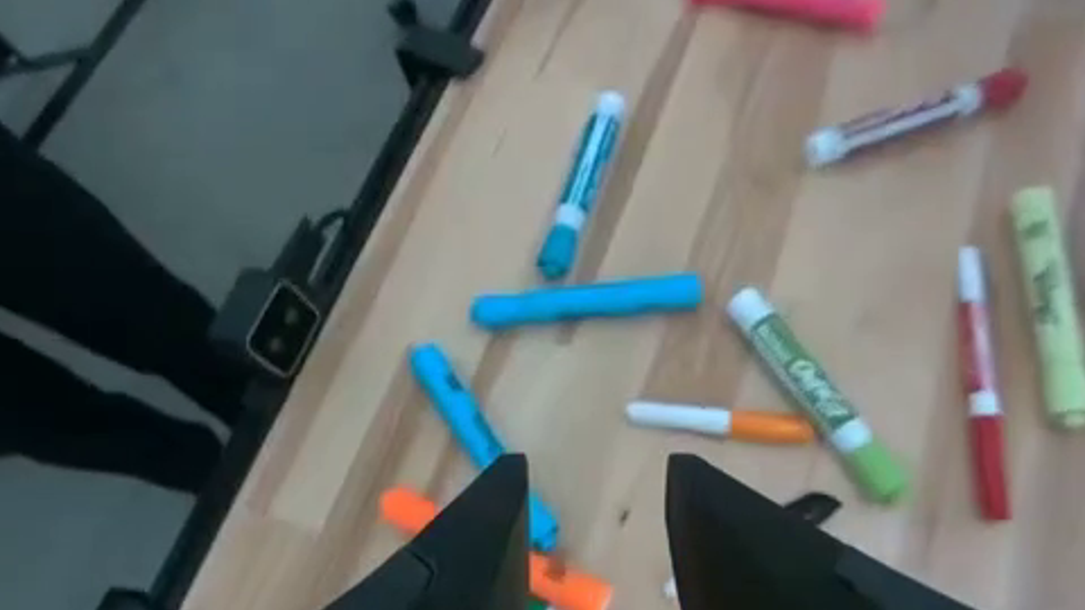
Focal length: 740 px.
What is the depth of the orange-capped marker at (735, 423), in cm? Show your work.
True size ≈ 8.8 cm
Edge pixels: (626, 414), (813, 431)
Size in pixels = sqrt((813 - 626)^2 + (431 - 414)^2) = 188 px
Depth = focal length * true size / size in pixels = 740 * 8.8 / 188 = 34.6 cm
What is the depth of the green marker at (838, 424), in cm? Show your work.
True size ≈ 12.0 cm
Edge pixels: (734, 295), (899, 499)
Size in pixels = sqrt((899 - 734)^2 + (499 - 295)^2) = 262 px
Depth = focal length * true size / size in pixels = 740 * 12.0 / 262 = 33.9 cm
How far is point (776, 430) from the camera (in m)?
0.35
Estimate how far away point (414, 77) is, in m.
0.50
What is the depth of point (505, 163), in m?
0.45
